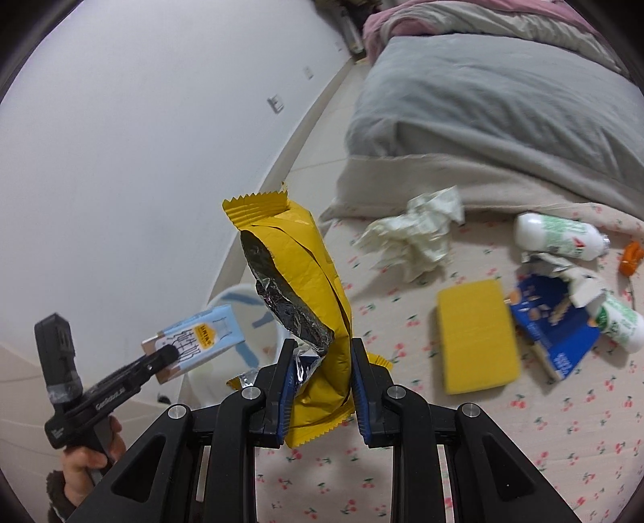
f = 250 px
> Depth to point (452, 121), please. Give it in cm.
16.9
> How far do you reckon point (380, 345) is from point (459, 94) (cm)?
25.2
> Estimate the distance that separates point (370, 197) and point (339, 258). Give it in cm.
7.6
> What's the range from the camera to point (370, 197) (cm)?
24.8
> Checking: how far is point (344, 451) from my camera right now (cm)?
18.3
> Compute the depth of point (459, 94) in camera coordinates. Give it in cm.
15.6
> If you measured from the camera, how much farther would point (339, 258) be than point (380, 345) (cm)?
6.1
